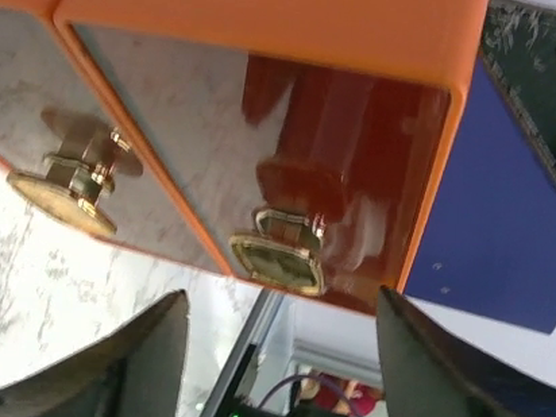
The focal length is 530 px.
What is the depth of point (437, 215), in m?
0.490
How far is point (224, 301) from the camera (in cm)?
51.0
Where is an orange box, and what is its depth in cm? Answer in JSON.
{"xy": [282, 47], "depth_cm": 8.5}
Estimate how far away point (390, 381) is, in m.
0.110
